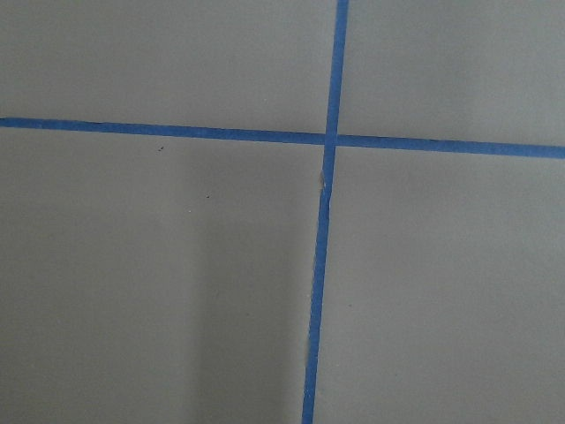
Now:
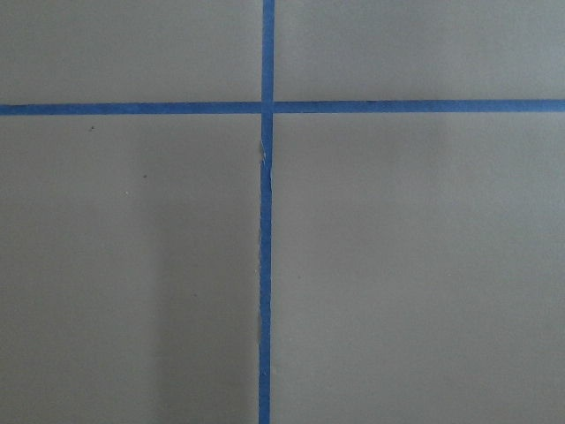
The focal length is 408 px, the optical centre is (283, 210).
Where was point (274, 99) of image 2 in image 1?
[338, 132]
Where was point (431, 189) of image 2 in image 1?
[487, 230]
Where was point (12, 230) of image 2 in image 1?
[80, 239]
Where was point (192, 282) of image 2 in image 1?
[245, 301]
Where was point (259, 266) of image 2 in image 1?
[312, 291]
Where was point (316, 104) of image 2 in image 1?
[378, 140]
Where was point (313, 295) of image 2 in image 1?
[363, 324]
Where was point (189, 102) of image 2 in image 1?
[256, 130]
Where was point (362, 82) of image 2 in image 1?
[425, 121]
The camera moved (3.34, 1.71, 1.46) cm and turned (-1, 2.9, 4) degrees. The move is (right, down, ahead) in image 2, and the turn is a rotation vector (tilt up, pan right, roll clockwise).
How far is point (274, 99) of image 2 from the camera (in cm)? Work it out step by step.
Same point in image 1: (338, 132)
Lens distortion: small
With the camera's turn undone = (338, 132) rotated by (1, -2.9, -4) degrees = (311, 122)
Shift in x = 311 - 274 = 37 px
Pixels from centre = 311 - 283 = 28 px
Depth = (focal length * move right - pixels from centre * move ahead) / shift = (408 * 3.34 - 28 * 1.46) / 37 = (1362.72 - 40.88) / 37 = 1321.84 / 37 = 35.7 cm
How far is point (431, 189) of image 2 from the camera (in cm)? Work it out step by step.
Same point in image 1: (487, 230)
Lens distortion: small
With the camera's turn undone = (487, 230) rotated by (1, -2.9, -4) degrees = (462, 209)
Shift in x = 462 - 431 = 31 px
Pixels from centre = 462 - 283 = 179 px
Depth = (focal length * move right - pixels from centre * move ahead) / shift = (408 * 3.34 - 179 * 1.46) / 31 = (1362.72 - 261.34) / 31 = 1101.38 / 31 = 35.5 cm
